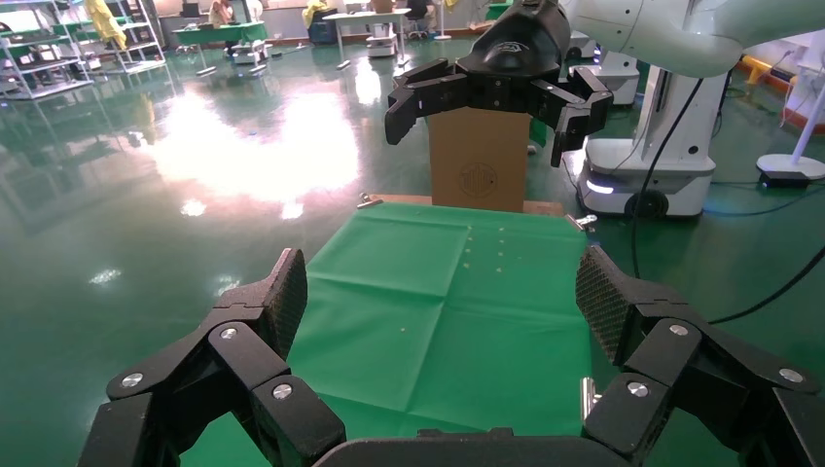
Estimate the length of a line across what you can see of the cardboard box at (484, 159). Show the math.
True span ≈ 38.5 cm
Edge pixels: (430, 155), (526, 162)
Apparent span = √((526 - 430)² + (162 - 155)²) = 96 px
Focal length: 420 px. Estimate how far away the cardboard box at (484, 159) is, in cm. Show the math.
Distance = focal length × true span / apparent span = 420 × 38.5 / 96 = 168.4 cm
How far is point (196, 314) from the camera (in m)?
1.884
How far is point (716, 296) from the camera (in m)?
1.712
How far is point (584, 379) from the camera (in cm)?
64.6
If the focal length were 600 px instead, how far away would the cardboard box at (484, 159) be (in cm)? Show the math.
Distance = focal length × true span / apparent span = 600 × 38.5 / 96 = 240.6 cm
